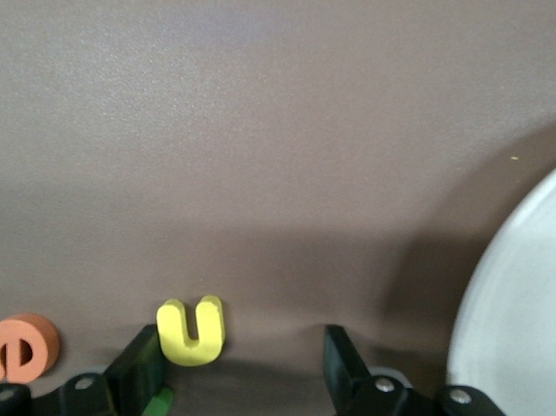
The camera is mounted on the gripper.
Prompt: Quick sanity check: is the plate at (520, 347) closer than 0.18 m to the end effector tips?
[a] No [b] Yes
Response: [b]

